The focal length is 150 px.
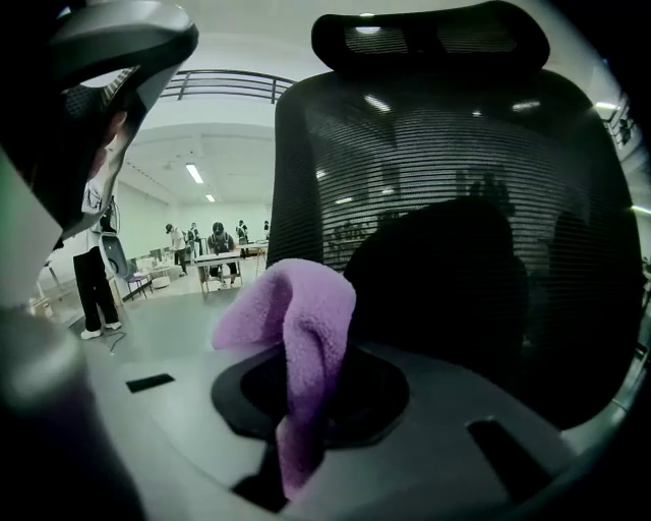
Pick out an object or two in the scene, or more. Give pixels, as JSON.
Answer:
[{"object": "bunched cloth", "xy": [295, 314]}, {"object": "headrest", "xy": [427, 36]}]

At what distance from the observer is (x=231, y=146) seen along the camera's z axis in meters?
2.198

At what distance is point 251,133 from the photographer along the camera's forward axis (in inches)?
78.95

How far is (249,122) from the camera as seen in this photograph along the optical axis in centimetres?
162.2

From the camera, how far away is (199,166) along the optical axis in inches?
99.34
